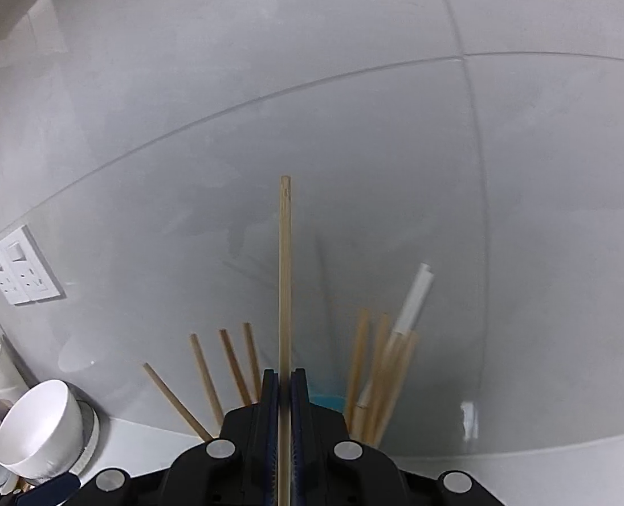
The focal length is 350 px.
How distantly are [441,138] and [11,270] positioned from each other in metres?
0.447

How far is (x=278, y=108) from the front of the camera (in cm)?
16.9

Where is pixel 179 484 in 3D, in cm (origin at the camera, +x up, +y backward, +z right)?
(-4.7, -5.7, -2.7)

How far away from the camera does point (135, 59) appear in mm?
166

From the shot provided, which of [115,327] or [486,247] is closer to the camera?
[486,247]

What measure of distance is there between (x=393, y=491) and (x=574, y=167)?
0.173m

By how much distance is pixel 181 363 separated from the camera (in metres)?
0.304

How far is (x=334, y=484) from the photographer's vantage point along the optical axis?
0.066 meters

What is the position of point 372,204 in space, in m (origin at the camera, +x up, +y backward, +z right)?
(0.026, -0.184, 0.032)

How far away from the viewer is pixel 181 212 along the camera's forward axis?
0.215 m

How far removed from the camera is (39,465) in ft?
0.978

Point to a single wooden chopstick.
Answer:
(285, 295)

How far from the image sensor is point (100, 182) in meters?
0.218

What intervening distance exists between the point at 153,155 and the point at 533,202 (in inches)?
8.68

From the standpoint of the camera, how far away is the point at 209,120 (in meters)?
0.179

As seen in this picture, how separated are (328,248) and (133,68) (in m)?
0.162

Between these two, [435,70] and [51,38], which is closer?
[435,70]

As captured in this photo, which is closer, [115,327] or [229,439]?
[229,439]
